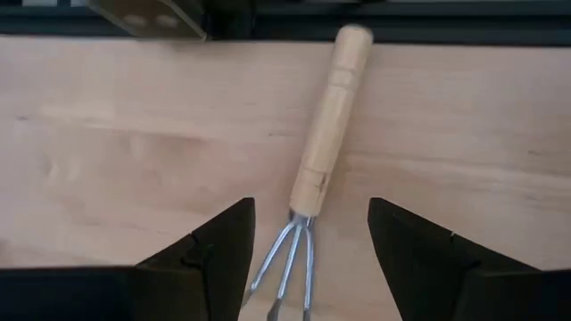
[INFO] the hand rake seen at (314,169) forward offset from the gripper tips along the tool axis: 43 millimeters
